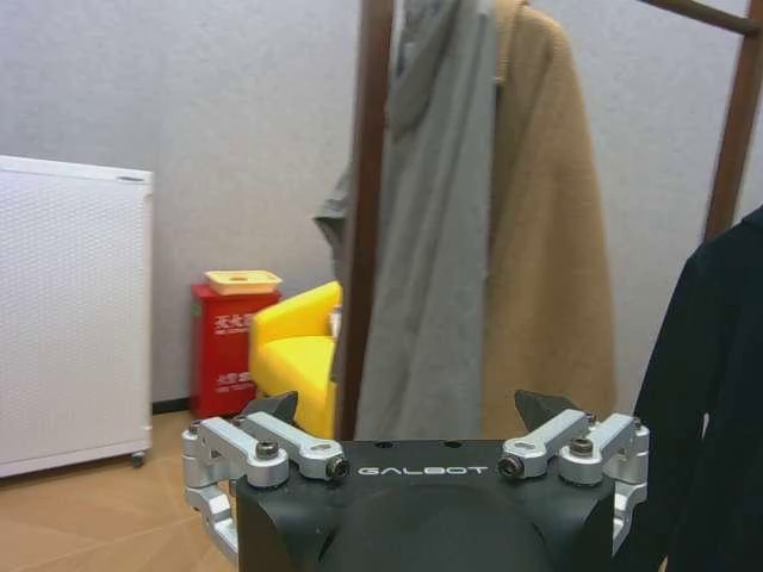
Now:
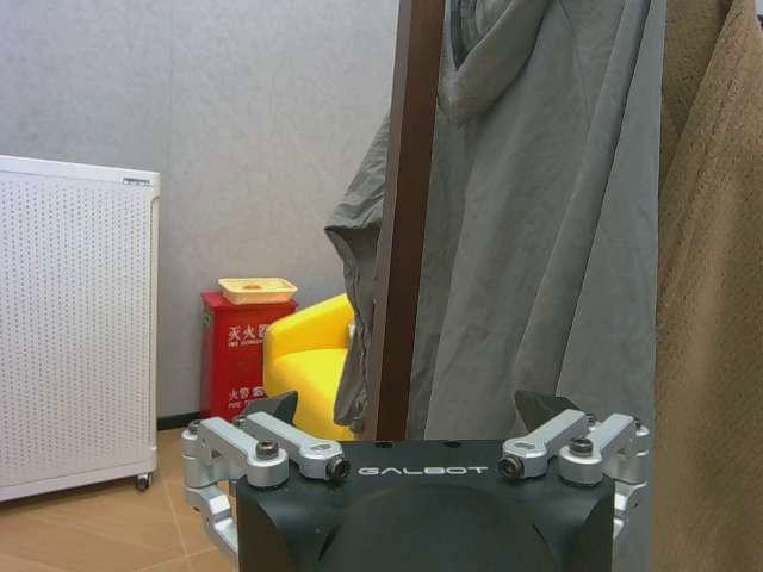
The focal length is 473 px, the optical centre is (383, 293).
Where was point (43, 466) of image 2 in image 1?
[45, 444]
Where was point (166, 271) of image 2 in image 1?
[157, 264]
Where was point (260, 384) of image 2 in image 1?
[247, 370]
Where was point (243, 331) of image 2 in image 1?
[231, 320]
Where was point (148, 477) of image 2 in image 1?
[142, 454]
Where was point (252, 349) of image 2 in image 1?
[238, 337]
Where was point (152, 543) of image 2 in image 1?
[148, 511]
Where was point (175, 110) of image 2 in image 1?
[165, 112]
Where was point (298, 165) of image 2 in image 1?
[281, 164]
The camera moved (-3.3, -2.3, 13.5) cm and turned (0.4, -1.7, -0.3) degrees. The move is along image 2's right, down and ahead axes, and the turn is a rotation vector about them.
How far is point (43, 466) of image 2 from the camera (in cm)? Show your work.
Match in image 1: (45, 444)
Lens distortion: small
Without the rotation = (45, 444) rotated by (-0.4, 1.7, 0.3) degrees = (64, 443)
Shift in y = 443 - 466 = -23 px
Pixels from centre = 443 - 293 = 150 px
Depth = (focal length * move down - pixels from centre * move ahead) / shift = (473 * (-2.3) - 150 * 13.5) / (-23) = (-1087.9 - 2025) / (-23) = -3112.9 / (-23) = 135.3 cm
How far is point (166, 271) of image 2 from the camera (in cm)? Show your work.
Match in image 1: (157, 264)
Lens distortion: small
Without the rotation = (157, 264) rotated by (-0.4, 1.7, 0.3) degrees = (174, 267)
Shift in x = 174 - 166 = 8 px, too small to triangulate
Estimated depth ≈ 174.8 cm
